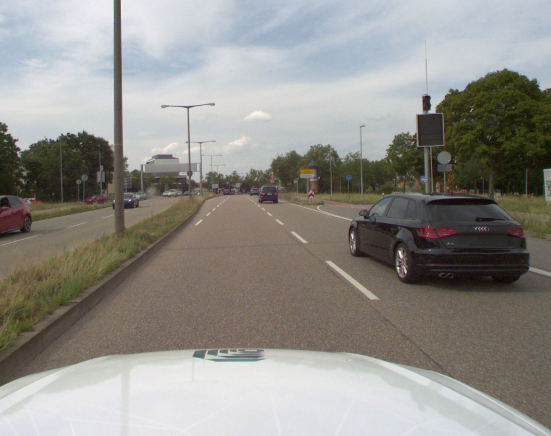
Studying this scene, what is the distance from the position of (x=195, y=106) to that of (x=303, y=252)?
3699 cm

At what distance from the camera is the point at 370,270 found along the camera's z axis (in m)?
8.12

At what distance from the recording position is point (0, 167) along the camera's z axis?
53.7 meters

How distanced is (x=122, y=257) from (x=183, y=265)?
1207 millimetres

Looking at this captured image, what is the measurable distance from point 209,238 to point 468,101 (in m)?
37.1

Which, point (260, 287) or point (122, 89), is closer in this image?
point (260, 287)

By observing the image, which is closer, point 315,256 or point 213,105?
point 315,256

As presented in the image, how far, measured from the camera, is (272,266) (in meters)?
8.51

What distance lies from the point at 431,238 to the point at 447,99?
41.2 metres

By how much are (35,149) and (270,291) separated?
7818cm

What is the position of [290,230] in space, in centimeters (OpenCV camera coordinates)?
(40, 41, 1515)

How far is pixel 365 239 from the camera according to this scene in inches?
351

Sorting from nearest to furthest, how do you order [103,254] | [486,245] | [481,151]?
[486,245]
[103,254]
[481,151]

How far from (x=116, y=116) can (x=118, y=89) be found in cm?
63

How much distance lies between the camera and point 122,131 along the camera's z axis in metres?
9.89

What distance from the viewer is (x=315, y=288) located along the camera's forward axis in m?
6.68

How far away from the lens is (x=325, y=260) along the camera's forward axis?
358 inches

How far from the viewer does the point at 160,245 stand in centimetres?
1086

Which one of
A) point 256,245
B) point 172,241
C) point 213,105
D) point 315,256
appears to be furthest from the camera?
point 213,105

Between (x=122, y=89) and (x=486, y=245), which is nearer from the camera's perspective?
(x=486, y=245)

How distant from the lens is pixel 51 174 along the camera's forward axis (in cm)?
6403

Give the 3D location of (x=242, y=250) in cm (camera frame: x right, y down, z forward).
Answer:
(-88, 75, 1054)

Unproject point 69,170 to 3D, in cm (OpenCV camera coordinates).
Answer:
(-3365, -755, 6632)
